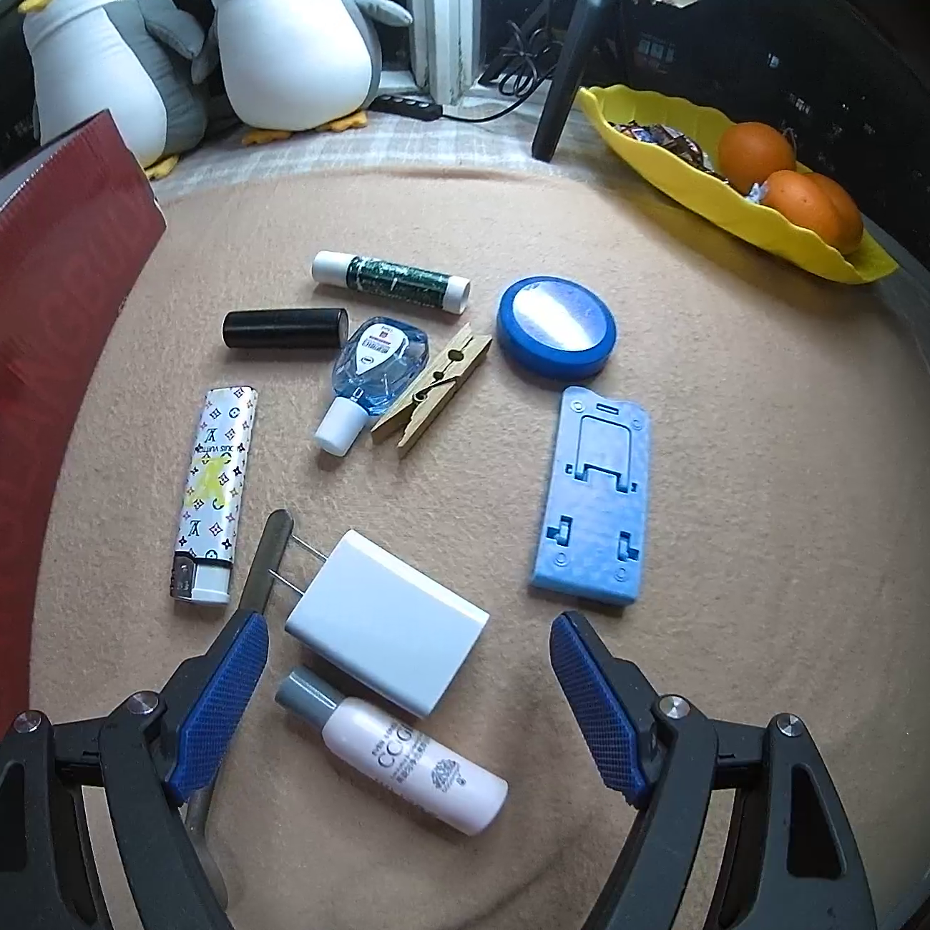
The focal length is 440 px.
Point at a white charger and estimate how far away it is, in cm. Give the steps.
Pixel: (387, 630)
Endpoints: (313, 579), (458, 668)
Span in pixels = √((458 - 313)² + (668 - 579)²) = 170 px
Real span ≈ 4.6 cm
Distance from the camera = focal length · real span / span in pixels = 440 · 4.6 / 170 = 11.9 cm
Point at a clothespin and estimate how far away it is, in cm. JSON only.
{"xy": [433, 390], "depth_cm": 15.1}
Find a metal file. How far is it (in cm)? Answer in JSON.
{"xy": [265, 559], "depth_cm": 14.3}
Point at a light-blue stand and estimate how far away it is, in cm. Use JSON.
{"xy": [594, 493], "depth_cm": 14.0}
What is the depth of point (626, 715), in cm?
7.1
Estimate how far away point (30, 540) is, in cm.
13.8
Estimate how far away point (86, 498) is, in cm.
15.7
